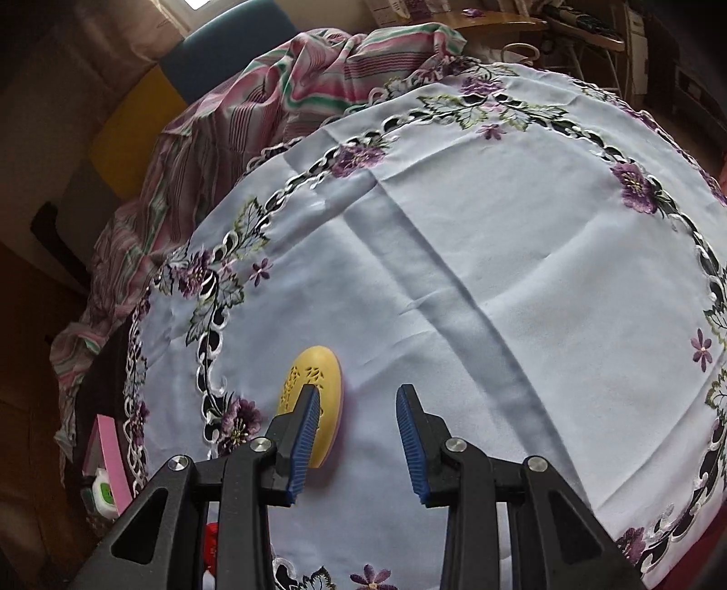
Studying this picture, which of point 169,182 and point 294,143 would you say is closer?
point 294,143

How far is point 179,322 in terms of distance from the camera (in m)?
0.28

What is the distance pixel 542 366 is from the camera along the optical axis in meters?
0.13

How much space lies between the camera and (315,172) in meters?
0.28

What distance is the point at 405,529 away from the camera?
4.76 inches

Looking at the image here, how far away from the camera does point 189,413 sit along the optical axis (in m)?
0.22

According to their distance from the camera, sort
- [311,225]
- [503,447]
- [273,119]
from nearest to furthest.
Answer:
[503,447], [311,225], [273,119]

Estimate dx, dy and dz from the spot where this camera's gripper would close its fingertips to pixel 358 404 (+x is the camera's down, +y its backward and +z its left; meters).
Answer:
(0.017, -0.035, 0.000)

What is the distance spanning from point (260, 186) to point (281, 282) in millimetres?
163

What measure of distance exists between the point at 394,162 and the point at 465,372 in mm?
201

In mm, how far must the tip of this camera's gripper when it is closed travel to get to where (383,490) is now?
64

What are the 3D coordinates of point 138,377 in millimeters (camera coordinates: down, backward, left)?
(81, -281, 290)

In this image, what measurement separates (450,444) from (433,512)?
8.1 cm

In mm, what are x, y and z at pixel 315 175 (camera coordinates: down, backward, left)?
(-154, -274, 46)

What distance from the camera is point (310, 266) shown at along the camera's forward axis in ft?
0.74

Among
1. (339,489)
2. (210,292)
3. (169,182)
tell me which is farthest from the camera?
(169,182)

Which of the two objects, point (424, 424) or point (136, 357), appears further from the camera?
point (136, 357)

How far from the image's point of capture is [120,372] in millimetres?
320

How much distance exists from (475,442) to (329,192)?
0.24m

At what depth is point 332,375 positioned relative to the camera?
15.9cm

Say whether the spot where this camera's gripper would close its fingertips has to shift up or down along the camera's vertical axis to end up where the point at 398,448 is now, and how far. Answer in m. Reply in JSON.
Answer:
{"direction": "down", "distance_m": 0.038}

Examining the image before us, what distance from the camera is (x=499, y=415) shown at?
0.13 metres

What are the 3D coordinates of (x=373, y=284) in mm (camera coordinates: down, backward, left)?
(-23, -194, -11)

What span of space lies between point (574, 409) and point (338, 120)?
0.38 metres

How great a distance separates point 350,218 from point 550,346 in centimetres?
18.1

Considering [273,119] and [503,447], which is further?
[273,119]

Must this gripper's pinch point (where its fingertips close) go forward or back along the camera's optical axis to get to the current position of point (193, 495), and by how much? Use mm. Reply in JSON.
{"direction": "back", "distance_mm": 72}
